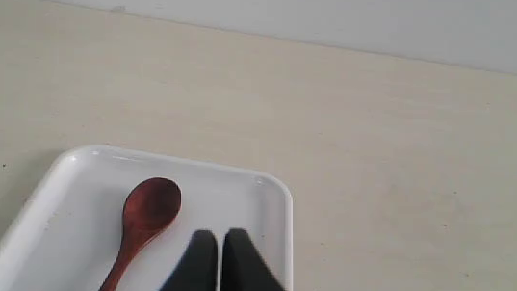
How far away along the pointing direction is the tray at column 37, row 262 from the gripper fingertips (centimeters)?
18.3 cm

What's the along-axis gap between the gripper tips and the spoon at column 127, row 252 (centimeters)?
19.1 cm

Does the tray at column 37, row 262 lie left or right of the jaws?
Left

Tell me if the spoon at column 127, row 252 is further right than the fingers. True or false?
False

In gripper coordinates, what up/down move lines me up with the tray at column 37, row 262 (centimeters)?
12.8 cm down

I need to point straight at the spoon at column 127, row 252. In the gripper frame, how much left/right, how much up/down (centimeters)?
6.9 cm to the left / 12.6 cm down

